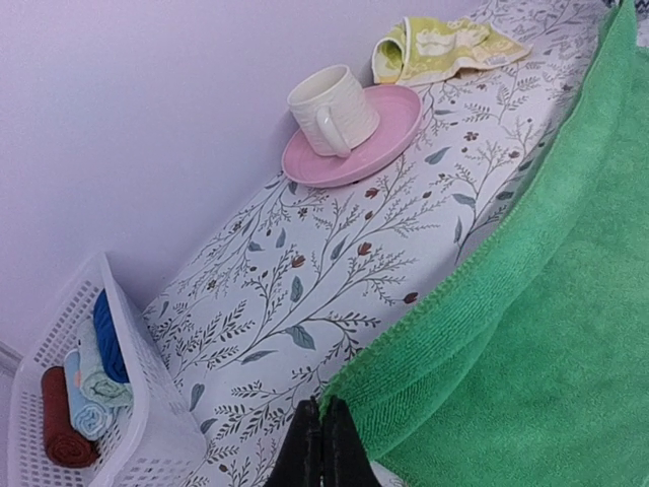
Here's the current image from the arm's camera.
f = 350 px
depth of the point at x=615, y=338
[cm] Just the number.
15.5
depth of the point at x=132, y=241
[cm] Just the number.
43.8
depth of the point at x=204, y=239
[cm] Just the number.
49.1
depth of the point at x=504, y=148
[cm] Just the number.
30.4
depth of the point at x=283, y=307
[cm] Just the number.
32.4
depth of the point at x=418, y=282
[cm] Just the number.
26.6
